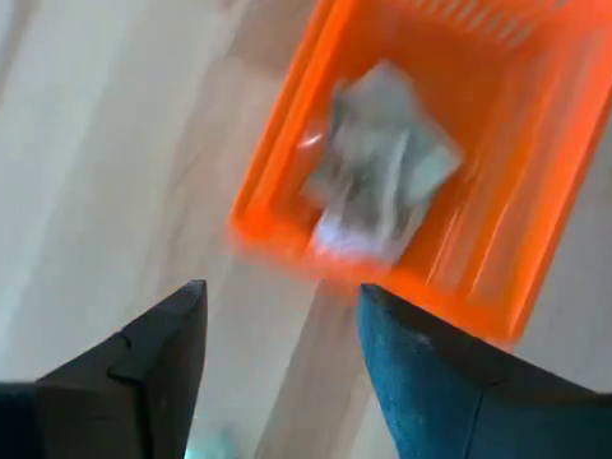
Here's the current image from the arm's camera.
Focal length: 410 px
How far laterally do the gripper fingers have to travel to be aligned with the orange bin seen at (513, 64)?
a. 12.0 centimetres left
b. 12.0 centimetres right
b.
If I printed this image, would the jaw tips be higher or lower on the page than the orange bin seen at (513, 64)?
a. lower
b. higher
a.
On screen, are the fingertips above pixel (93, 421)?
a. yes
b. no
a.
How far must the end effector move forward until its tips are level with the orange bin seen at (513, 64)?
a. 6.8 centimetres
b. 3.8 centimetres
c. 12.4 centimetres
c.
